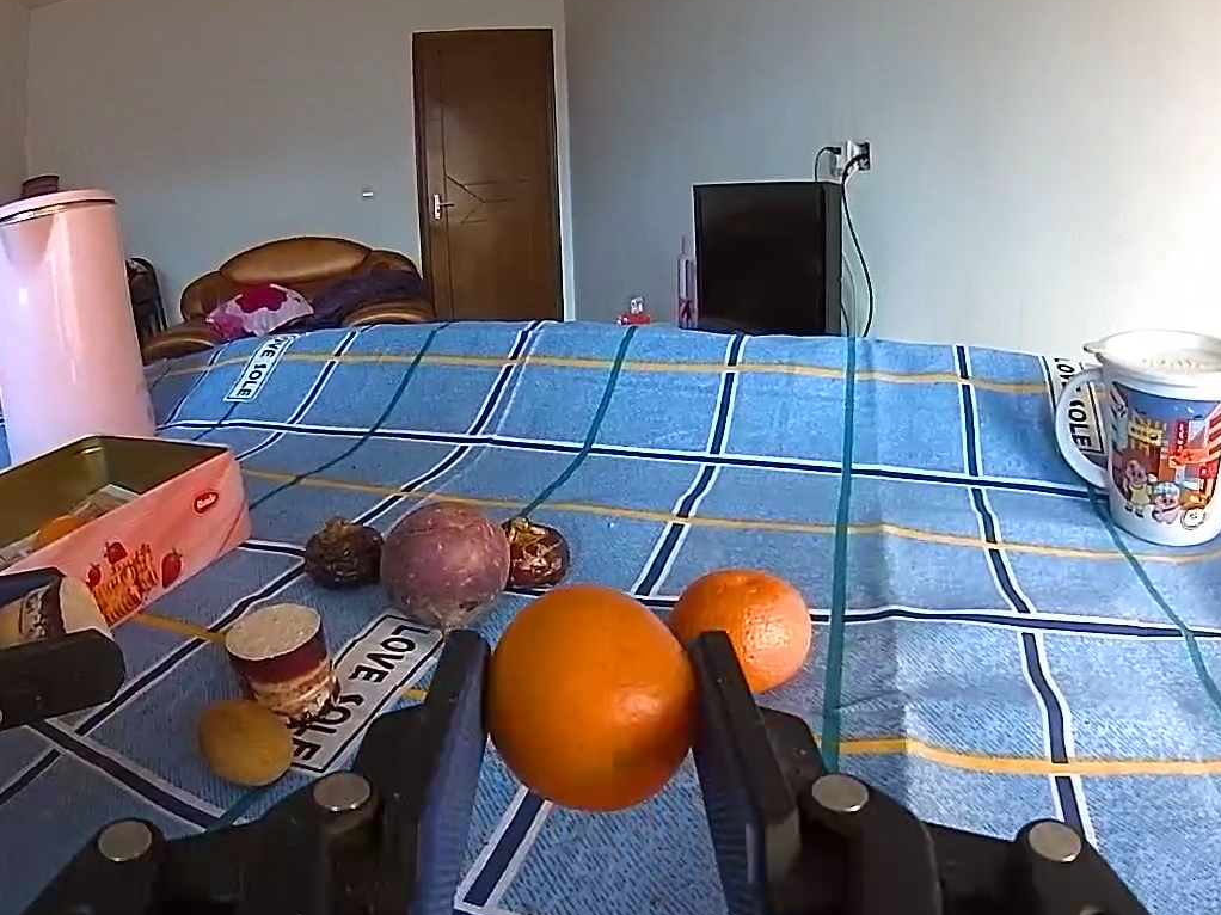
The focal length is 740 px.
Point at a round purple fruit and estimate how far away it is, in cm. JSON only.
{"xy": [446, 566], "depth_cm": 25.2}
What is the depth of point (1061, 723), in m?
0.188
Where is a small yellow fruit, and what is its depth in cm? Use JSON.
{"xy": [246, 742], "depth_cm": 18.5}
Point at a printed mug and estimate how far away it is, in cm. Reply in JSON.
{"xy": [1166, 435], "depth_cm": 27.5}
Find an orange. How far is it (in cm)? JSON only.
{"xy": [593, 698], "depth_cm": 10.1}
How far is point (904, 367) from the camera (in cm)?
44.0
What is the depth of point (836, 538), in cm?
32.5
